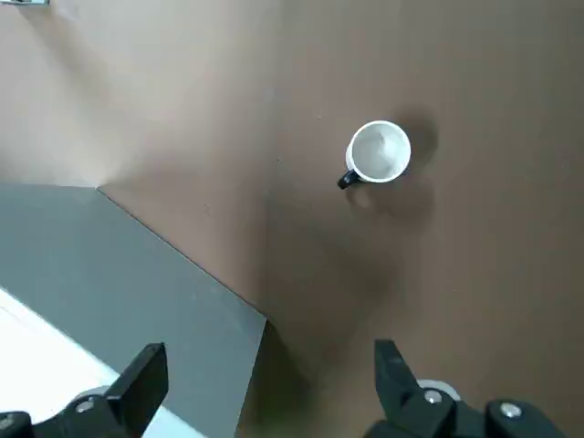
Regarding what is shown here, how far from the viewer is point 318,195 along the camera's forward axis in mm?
630

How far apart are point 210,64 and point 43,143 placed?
1.113 feet

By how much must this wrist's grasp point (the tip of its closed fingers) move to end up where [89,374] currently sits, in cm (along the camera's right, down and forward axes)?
(-15.9, 7.3, 13.3)

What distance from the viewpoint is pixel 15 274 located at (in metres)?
0.31

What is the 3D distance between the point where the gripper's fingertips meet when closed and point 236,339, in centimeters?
34.7

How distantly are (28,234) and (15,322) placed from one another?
126mm

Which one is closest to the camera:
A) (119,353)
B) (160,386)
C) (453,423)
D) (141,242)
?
(453,423)

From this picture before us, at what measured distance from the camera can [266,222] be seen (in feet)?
2.08

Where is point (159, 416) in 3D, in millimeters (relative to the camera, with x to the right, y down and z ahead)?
(-110, 161, 287)

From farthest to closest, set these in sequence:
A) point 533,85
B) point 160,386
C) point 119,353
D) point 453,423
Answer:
point 533,85 → point 119,353 → point 160,386 → point 453,423

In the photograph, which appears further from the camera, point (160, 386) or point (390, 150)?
point (390, 150)

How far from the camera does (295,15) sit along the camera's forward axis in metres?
0.61

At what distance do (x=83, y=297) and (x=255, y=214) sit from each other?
0.33 meters

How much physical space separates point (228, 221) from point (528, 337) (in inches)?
22.96

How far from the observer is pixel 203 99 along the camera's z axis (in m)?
0.63

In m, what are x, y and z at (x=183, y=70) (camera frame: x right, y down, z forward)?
(-0.194, -0.266, 0.624)

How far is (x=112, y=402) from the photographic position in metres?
0.10

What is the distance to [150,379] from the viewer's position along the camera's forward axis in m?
0.13

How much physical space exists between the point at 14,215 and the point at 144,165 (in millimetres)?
269

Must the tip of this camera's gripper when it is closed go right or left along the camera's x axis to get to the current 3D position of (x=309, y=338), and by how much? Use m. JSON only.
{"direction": "right", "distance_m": 0.039}

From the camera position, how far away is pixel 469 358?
640mm

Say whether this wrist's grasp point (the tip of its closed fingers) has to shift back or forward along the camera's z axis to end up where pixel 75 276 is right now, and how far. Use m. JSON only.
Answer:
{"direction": "forward", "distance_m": 0.210}

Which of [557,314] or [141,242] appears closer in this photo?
[141,242]

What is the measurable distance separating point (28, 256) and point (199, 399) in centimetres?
21.7

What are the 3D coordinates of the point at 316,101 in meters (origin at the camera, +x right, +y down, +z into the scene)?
(0.040, -0.209, 0.620)

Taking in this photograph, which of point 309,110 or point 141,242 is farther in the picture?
point 309,110

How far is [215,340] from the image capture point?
43.9cm
